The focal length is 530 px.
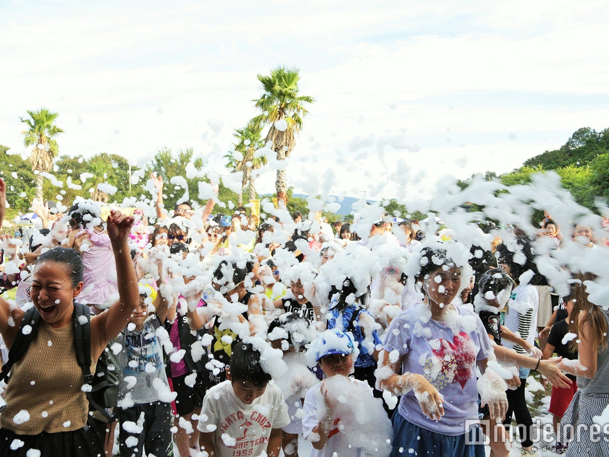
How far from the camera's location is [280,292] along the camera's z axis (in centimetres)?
443

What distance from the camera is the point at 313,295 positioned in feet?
13.3

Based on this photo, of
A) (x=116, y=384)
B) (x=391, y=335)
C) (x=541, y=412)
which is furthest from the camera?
(x=541, y=412)

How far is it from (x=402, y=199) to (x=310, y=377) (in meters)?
1.33

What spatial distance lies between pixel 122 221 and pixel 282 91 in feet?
42.5

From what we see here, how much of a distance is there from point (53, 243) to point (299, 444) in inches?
99.3

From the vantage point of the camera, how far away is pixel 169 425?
356 cm

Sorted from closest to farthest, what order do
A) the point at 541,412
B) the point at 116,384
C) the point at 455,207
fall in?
the point at 116,384
the point at 455,207
the point at 541,412

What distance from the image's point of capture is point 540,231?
3.61m

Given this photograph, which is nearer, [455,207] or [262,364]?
[262,364]

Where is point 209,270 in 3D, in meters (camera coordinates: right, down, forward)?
(-0.77, 0.34, 4.30)

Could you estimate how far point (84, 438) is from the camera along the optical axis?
2292 millimetres

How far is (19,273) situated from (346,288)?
3.07 m

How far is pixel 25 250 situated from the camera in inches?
293

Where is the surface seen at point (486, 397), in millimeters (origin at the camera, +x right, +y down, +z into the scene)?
(934, 864, 2749)

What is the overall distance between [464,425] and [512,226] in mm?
2217

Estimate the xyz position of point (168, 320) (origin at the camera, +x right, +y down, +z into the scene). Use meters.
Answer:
(-0.99, 0.67, 3.84)

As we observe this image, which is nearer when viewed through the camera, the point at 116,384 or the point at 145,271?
the point at 116,384

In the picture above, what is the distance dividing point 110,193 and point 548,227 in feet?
11.8

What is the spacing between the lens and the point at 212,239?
591 cm

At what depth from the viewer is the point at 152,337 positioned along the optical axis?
3.49 meters

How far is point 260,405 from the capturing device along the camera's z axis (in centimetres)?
295
